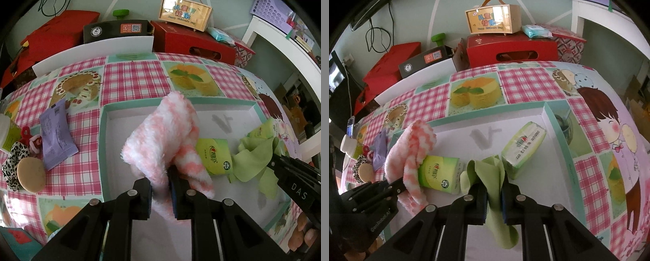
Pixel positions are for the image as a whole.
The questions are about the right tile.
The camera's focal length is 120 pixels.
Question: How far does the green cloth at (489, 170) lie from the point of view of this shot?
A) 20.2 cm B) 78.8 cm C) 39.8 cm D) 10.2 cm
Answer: D

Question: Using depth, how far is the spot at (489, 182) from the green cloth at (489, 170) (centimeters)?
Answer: 1.1 cm

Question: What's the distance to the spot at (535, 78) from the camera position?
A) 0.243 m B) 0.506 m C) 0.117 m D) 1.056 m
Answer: A

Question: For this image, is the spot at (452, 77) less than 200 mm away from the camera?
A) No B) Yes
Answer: A

